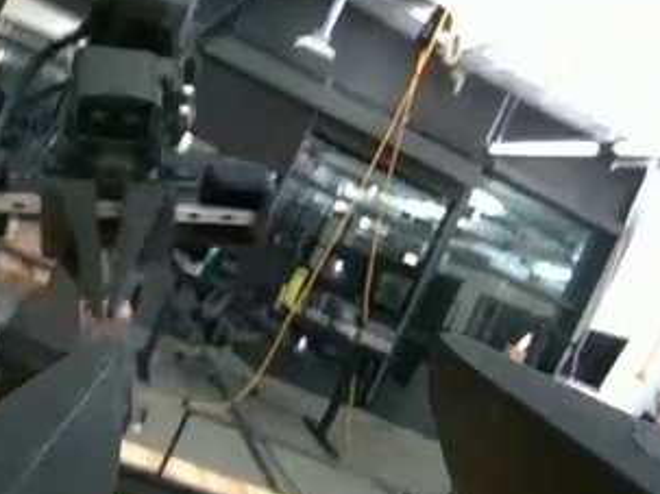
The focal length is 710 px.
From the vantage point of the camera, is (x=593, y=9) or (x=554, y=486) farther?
(x=593, y=9)

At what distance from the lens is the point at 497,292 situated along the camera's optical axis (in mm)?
4833

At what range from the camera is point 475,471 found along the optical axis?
0.09m

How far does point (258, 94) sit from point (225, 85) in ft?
0.69

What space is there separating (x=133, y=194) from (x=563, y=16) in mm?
4057

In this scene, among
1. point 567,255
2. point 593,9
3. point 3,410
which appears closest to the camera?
point 3,410

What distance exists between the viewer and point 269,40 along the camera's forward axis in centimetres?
430.5

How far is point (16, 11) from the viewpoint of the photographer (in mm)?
3624

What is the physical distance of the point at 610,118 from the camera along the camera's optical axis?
4.82 meters

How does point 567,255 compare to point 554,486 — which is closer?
point 554,486

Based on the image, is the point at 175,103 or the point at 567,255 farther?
the point at 567,255

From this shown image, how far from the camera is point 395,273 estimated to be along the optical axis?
4.63 meters

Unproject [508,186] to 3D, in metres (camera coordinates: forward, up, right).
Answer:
(4.803, 0.398, 1.144)

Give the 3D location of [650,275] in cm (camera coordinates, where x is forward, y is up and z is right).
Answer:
(465.2, -17.9, 196.0)

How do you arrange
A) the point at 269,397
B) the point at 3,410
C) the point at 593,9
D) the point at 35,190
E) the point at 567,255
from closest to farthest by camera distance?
the point at 3,410 → the point at 35,190 → the point at 593,9 → the point at 269,397 → the point at 567,255

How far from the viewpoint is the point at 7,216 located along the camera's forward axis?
384 millimetres

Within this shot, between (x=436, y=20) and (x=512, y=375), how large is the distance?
4690 mm

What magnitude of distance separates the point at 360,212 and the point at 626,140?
1.81m

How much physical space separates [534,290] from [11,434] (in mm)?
5025

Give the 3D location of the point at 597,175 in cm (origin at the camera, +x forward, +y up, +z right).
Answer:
(496.1, 47.7, 175.6)

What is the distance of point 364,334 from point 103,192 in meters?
4.25

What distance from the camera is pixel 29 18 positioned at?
364.4cm

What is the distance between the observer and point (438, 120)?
4.68m
